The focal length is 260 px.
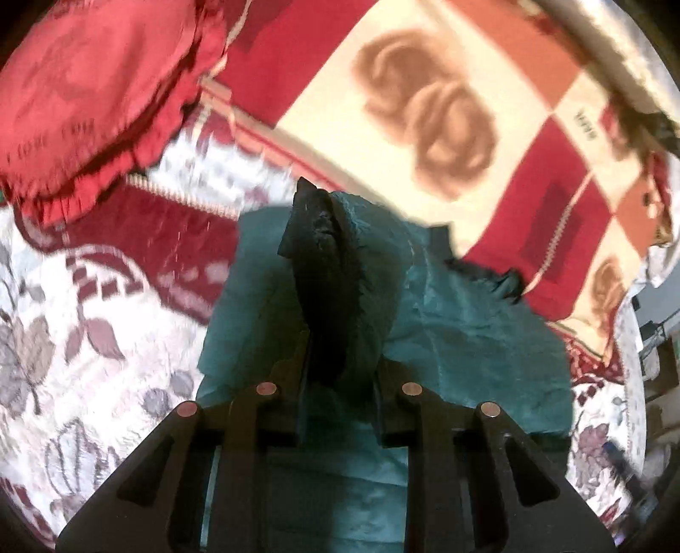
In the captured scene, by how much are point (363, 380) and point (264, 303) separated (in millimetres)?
100

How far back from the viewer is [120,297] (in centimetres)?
18.7

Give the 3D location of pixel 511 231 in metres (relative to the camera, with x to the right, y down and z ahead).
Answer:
(0.233, -0.064, 0.291)

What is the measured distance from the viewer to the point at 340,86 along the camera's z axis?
225mm

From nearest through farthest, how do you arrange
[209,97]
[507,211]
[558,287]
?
1. [209,97]
2. [507,211]
3. [558,287]

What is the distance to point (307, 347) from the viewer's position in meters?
0.10

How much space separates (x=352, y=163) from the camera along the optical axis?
25.9cm

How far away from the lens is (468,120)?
23.8 cm

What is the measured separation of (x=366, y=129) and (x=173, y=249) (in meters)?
0.24

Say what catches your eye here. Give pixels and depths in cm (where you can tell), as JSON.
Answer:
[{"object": "ruffled red cushion", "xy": [90, 93]}, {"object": "teal quilted puffer jacket", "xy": [468, 323], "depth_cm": 20.6}]

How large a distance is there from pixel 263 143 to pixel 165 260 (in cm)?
15.9

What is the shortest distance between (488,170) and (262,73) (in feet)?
0.94

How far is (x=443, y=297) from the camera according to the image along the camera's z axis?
0.686ft

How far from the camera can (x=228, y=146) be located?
244mm

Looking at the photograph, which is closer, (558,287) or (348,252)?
(348,252)

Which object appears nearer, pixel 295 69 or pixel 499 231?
pixel 295 69

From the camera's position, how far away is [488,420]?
0.200 ft

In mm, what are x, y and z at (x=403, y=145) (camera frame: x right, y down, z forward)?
(73, -146, 255)
